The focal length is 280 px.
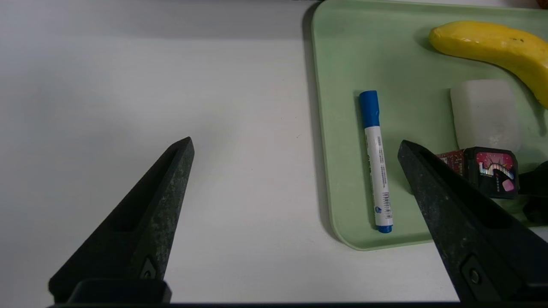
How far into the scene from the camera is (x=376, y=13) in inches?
12.57

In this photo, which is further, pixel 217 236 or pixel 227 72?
pixel 227 72

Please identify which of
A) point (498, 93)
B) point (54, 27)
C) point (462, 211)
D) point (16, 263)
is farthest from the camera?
point (498, 93)

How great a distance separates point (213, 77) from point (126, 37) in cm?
9.2

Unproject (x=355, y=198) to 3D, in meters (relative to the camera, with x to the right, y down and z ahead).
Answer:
(0.084, 0.044, 0.281)

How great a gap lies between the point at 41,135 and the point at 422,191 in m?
0.30

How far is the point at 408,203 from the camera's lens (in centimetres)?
29.1

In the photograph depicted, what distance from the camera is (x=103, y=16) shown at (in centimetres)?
26.6

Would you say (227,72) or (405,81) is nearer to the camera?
(227,72)

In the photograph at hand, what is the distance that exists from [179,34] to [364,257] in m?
0.29

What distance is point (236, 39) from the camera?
286 mm

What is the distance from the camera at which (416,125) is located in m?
0.31

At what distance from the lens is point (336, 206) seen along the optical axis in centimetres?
27.5

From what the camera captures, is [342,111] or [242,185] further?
[342,111]

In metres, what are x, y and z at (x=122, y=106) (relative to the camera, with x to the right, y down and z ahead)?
(-0.141, -0.046, 0.257)

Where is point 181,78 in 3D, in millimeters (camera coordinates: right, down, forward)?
(-90, -76, 270)

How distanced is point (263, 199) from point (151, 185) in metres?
0.18

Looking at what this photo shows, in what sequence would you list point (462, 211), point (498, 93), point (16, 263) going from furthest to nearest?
point (498, 93) > point (16, 263) > point (462, 211)

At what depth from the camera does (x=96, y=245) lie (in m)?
0.07

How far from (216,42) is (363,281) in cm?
28.3

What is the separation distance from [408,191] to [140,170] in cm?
27.0

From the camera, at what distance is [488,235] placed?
7.4 cm

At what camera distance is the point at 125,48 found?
0.871 ft
